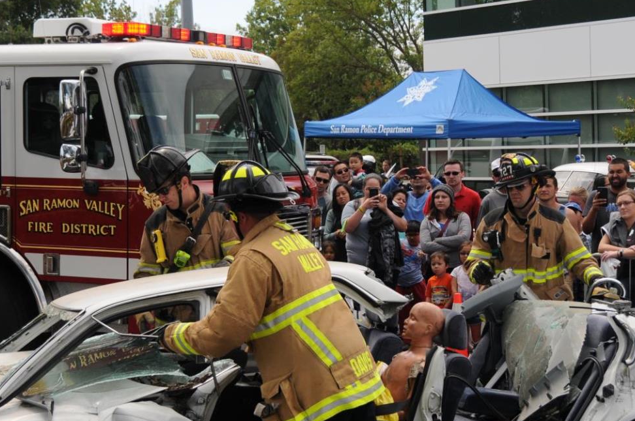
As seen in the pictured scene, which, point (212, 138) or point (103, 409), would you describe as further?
point (212, 138)

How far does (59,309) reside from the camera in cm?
555

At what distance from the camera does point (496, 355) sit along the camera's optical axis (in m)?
5.93

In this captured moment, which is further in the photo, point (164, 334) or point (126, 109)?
point (126, 109)

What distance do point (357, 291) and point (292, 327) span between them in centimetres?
109

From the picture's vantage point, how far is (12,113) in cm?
851

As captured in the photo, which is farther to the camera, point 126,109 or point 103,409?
point 126,109

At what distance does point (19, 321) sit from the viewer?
836 centimetres

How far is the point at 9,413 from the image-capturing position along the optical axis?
4.71m

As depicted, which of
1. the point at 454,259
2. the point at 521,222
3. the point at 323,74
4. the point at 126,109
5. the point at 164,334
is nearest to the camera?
the point at 164,334

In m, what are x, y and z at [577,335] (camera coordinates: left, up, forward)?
(-1.29, -0.62, 5.34)

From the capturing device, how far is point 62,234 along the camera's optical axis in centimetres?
834

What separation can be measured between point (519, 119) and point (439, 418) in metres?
11.0

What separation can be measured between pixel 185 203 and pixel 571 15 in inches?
681

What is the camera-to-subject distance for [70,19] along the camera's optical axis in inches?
346

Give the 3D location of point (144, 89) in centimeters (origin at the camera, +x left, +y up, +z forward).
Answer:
(129, 91, 819)

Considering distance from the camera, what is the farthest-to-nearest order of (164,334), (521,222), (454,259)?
(454,259) > (521,222) > (164,334)

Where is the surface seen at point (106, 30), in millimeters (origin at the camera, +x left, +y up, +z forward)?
(1661, 1424, 8674)

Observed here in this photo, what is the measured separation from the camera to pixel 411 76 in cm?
1686

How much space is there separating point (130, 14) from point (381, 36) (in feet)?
54.6

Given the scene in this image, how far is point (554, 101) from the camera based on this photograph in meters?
23.1

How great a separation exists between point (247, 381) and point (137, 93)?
366 centimetres

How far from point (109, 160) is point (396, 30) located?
3530 cm
